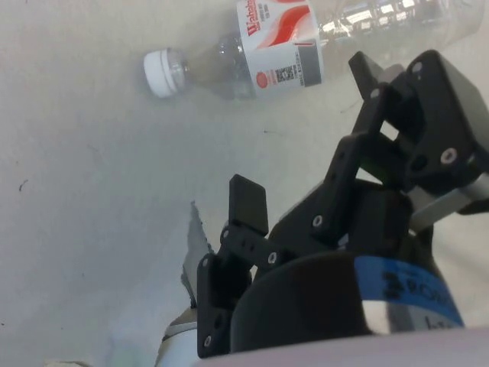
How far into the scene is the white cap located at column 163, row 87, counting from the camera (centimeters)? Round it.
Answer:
About 33 centimeters.
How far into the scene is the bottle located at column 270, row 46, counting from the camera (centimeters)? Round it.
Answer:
About 30 centimeters.
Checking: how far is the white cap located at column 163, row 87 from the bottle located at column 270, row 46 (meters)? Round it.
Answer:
Close to 0.08 meters.
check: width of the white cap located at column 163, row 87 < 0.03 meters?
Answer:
Yep
